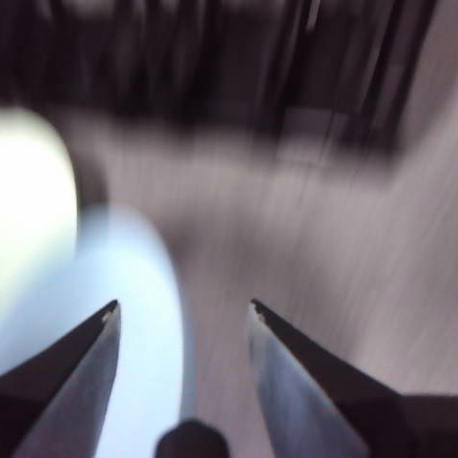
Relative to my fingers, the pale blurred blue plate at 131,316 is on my left.
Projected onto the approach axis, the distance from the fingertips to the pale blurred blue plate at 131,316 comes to 15.4 centimetres.
